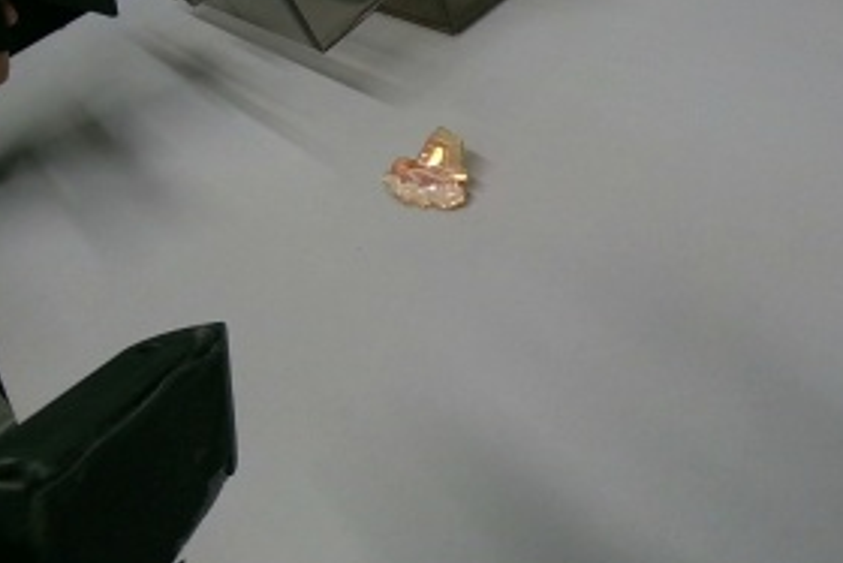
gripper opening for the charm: 2.7 cm.
